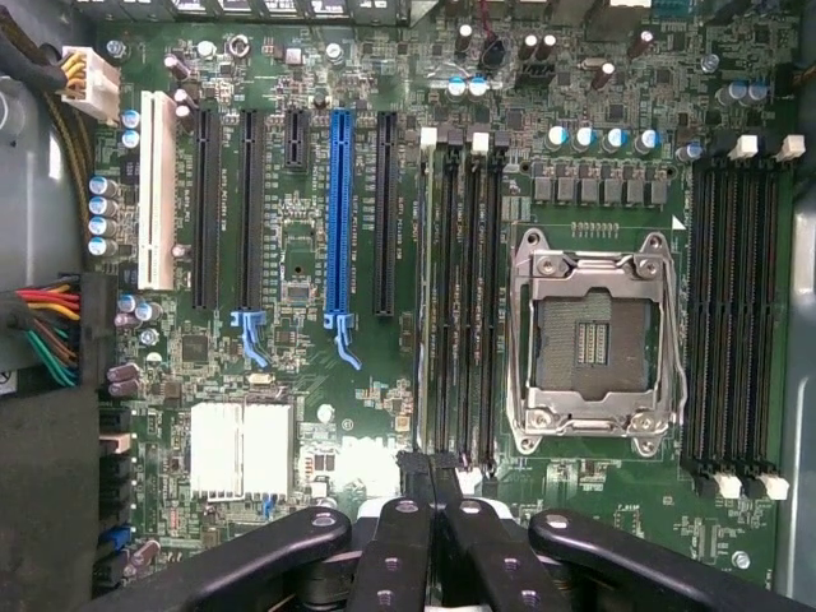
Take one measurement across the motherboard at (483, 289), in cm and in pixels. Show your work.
Physical size ≈ 30.7 cm
Opposite edges: (120, 285), (786, 293)
Apparent size = sqrt((786 - 120)^2 + (293 - 285)^2) = 666 px
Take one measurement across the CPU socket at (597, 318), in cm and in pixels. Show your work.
Physical size ≈ 8.3 cm
Opposite edges: (595, 436), (599, 253)
Apparent size = sqrt((599 - 595)^2 + (436 - 253)^2) = 183 px
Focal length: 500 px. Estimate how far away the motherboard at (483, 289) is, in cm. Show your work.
Distance = focal length * physical size / apparent size = 500 * 30.7 / 666 = 23.0 cm
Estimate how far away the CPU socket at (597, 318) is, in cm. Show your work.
Distance = focal length * physical size / apparent size = 500 * 8.3 / 183 = 22.7 cm
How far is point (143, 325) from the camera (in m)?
0.23
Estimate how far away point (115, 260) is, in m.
0.23
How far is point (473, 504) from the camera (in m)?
0.11
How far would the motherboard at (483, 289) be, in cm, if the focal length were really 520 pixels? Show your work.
Distance = focal length * physical size / apparent size = 520 * 30.7 / 666 = 24.0 cm
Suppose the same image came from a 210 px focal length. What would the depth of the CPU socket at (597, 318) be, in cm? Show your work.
Distance = focal length * physical size / apparent size = 210 * 8.3 / 183 = 9.5 cm
